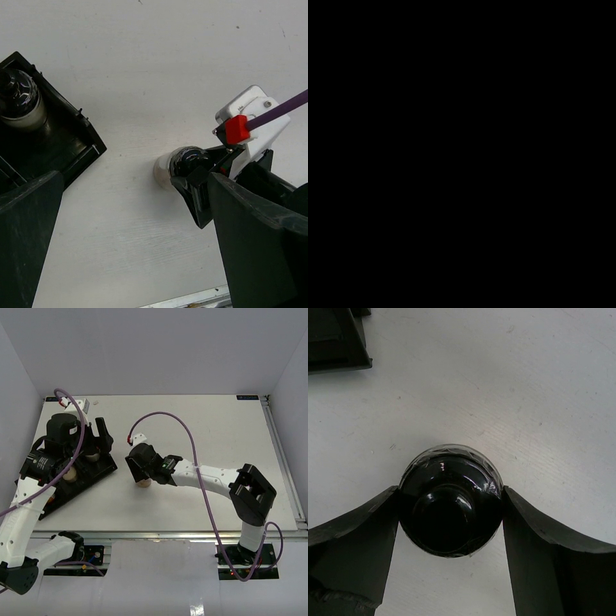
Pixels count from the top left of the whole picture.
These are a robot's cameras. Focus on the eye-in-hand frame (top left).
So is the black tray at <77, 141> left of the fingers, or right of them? left
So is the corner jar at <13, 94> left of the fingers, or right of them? left
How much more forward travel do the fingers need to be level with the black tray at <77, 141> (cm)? 19.5cm
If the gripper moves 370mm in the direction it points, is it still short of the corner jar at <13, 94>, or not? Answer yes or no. no
